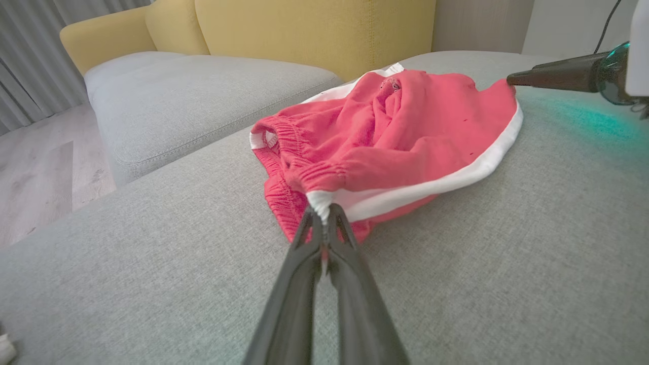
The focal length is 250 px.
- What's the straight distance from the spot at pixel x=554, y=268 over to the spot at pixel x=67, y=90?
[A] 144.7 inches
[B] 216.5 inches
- A
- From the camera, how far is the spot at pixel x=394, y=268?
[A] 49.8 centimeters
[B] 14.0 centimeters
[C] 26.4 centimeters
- B
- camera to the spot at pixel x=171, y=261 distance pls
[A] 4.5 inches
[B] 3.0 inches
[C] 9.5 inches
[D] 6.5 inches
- D
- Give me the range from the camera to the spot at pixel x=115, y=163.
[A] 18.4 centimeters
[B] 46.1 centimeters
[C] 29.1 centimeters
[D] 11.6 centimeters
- B
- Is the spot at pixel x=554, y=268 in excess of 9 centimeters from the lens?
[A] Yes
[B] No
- A
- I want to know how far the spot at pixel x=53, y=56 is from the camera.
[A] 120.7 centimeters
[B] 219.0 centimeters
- B
